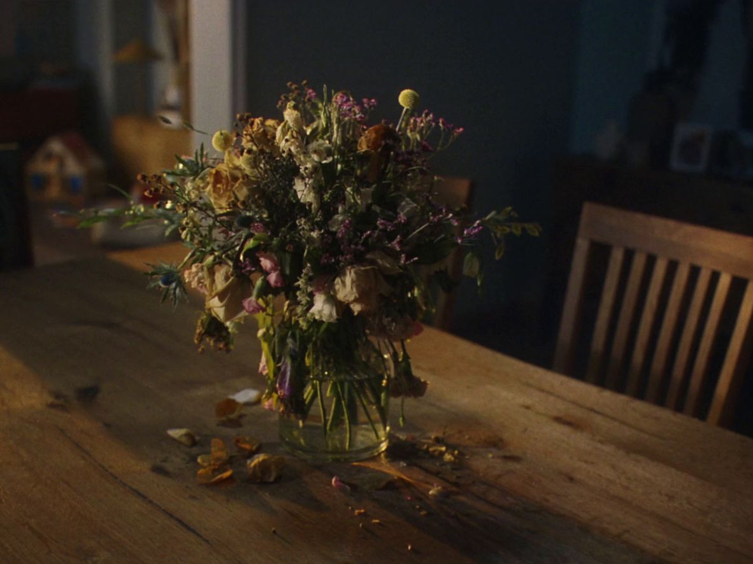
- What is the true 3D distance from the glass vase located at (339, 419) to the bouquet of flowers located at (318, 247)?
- about 0.20 meters
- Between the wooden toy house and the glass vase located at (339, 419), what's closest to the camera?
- the glass vase
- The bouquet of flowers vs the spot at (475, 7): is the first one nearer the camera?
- yep
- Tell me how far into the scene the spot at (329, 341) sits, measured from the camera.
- about 1.48 meters
